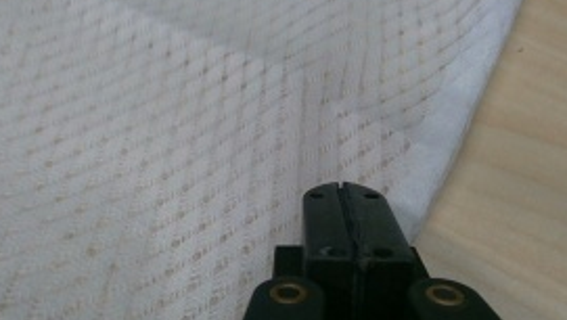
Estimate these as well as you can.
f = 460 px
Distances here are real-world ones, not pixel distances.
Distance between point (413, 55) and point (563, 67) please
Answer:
0.046 m
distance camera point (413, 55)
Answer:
0.147 m
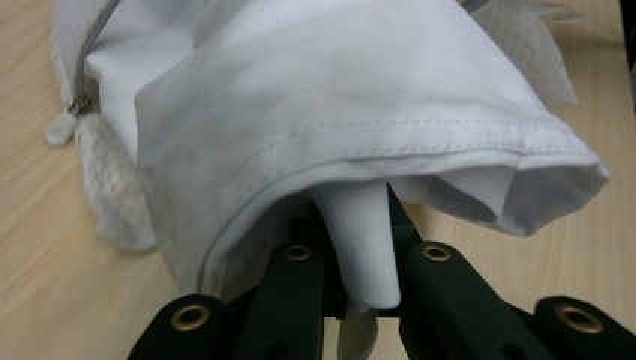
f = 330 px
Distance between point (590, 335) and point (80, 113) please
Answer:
0.217 m
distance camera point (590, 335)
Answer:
0.051 m
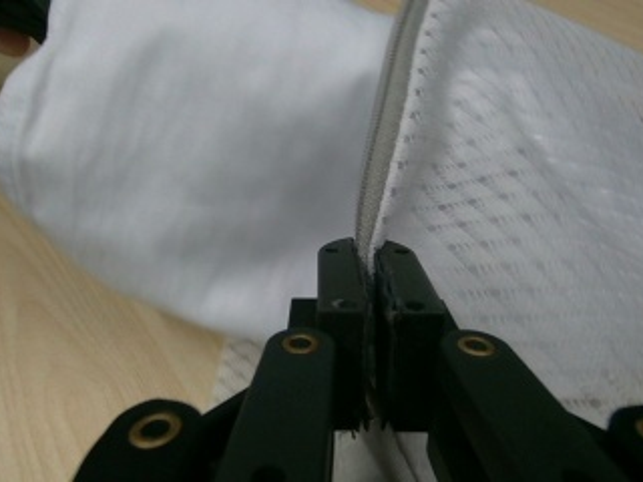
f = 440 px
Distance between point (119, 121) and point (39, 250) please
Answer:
0.115 m
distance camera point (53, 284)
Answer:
0.191 m
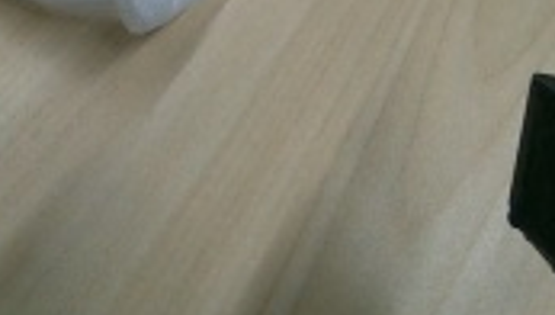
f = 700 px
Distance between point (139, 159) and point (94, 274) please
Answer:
0.022 m
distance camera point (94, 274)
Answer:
0.115 m
